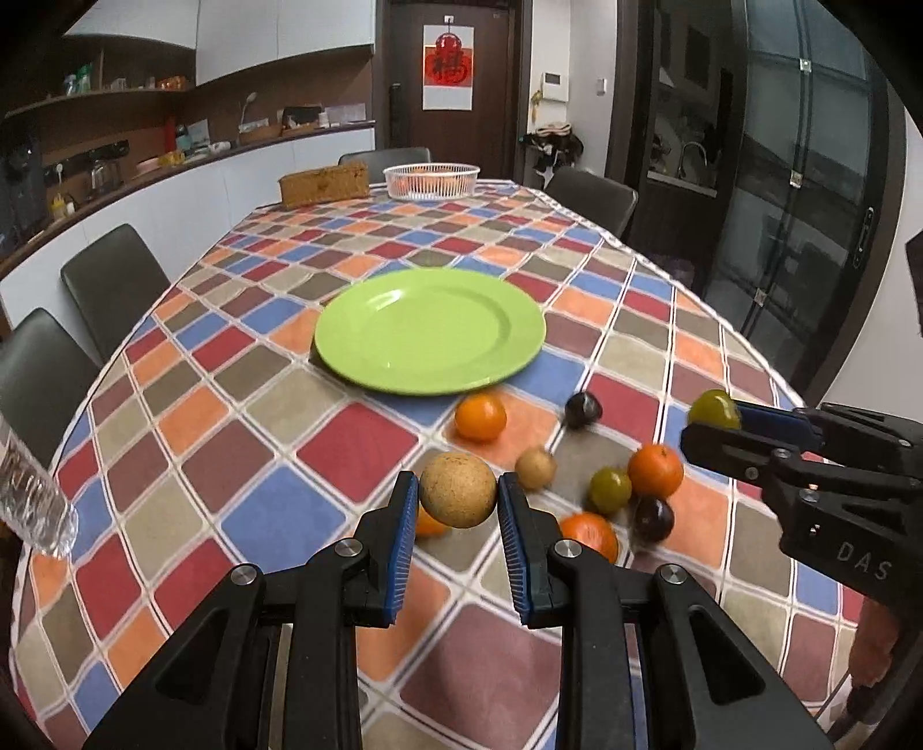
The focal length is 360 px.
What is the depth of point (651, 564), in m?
0.17
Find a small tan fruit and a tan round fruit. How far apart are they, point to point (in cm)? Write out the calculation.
Small tan fruit: pixel (535, 466), depth: about 20.6 cm
Tan round fruit: pixel (457, 491), depth: about 11.2 cm
Gap in the image plane: about 4.8 cm
Depth gap = 20.6 - 11.2 = 9.4 cm
Total distance = sqrt(gap in the image plane^2 + depth gap^2) = sqrt(4.8^2 + 9.4^2) = 10.6 cm
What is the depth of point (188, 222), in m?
1.10
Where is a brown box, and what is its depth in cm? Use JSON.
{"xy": [325, 184], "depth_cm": 80.5}
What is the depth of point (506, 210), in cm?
74.0
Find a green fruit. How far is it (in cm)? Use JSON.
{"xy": [610, 489], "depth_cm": 19.5}
